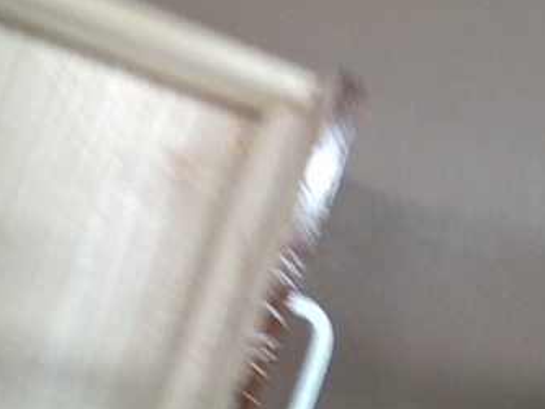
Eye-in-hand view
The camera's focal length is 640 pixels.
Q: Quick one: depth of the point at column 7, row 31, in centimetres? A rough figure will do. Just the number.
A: 27
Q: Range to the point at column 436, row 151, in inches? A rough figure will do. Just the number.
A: 16
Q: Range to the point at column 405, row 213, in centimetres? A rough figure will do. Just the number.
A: 40
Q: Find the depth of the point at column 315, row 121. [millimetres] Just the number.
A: 232
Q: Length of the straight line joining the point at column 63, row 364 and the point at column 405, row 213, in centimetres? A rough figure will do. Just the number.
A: 23
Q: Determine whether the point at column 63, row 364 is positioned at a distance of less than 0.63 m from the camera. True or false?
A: True
